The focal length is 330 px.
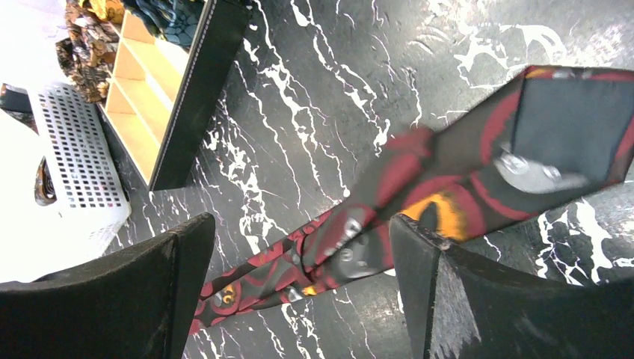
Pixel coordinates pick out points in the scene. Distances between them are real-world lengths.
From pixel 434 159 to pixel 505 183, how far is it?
4.6 cm

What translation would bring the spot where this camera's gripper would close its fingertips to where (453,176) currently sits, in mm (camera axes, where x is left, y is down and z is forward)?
(-97, -22, 63)

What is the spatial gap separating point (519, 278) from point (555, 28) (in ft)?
0.59

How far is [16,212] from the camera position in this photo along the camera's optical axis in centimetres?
71.5

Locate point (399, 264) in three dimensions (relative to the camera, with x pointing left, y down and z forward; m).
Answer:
(-0.034, 0.034, 0.134)

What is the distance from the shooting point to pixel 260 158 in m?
0.34

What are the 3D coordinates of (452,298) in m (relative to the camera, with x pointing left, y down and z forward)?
(-0.035, 0.030, 0.084)

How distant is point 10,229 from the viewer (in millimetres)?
695

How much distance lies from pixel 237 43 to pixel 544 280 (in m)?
0.35

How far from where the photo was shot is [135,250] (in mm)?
98

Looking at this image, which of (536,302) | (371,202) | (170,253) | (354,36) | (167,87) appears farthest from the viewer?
(167,87)

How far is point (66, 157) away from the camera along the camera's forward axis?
0.51 m

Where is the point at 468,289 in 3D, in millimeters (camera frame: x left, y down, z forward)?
(-35, 25, 75)

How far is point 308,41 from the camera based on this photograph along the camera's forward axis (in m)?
0.29

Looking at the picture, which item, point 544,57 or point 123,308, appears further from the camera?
point 544,57

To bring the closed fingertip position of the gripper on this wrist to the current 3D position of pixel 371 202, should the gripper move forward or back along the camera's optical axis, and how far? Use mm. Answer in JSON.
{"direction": "forward", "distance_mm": 91}

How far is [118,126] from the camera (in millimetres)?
465

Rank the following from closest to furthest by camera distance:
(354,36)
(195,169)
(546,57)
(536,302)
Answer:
(536,302)
(546,57)
(354,36)
(195,169)

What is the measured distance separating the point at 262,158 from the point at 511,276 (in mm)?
291

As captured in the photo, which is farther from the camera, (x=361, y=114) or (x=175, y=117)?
(x=175, y=117)

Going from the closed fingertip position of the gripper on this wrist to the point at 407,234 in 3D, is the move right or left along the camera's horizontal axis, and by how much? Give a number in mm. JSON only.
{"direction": "right", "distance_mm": 42}

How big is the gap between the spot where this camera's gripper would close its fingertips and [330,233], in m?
0.12

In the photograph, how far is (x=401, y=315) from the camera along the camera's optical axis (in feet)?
0.85

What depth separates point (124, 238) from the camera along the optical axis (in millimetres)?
593

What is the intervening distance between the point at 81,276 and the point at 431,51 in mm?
233

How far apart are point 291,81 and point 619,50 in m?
0.23

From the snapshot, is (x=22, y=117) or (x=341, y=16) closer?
(x=341, y=16)
